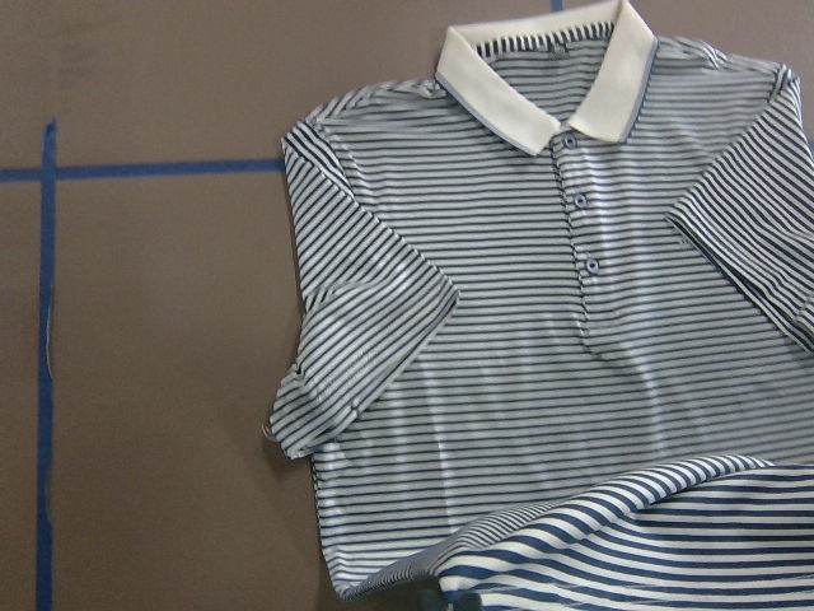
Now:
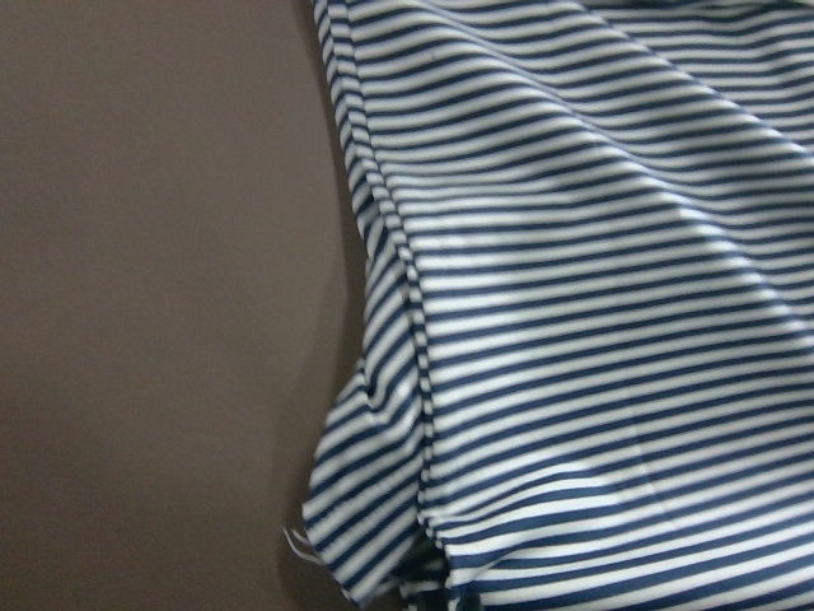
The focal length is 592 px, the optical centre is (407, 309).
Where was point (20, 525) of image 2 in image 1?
[151, 418]
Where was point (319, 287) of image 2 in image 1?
[283, 319]
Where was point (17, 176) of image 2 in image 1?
[149, 266]
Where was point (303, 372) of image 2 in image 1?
[274, 358]
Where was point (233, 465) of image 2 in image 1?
[241, 398]
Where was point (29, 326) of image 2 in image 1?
[155, 334]
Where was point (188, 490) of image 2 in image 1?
[221, 408]
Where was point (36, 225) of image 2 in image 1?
[158, 289]
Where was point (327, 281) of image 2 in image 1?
[287, 316]
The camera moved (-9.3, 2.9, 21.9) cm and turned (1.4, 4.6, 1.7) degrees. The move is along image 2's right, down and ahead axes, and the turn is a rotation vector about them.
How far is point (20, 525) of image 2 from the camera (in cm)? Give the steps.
In image 1: (151, 418)
Lens distortion: small
Corrected for the turn = (151, 418) rotated by (-1.4, -4.6, -1.7) degrees = (95, 446)
Parallax in y = 446 - 525 = -79 px
Pixels from centre = 446 - 309 = 137 px
Depth = (focal length × move down - pixels from centre × move ahead) / parallax = (592 × 2.9 - 137 × 21.9) / (-79) = (1716.8 - 3000.3) / (-79) = -1283.5 / (-79) = 16.2 cm
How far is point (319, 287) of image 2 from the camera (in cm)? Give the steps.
In image 1: (283, 319)
Lens distortion: small
Corrected for the turn = (283, 319) rotated by (-1.4, -4.6, -1.7) degrees = (233, 338)
Parallax in x = 233 - 319 = -86 px
Pixels from centre = 233 - 407 = -174 px
Depth = (focal length × move right - pixels from centre × move ahead) / parallax = (592 × (-9.3) - (-174) × 21.9) / (-86) = (-5505.6 - (-3810.6)) / (-86) = -1695 / (-86) = 19.7 cm
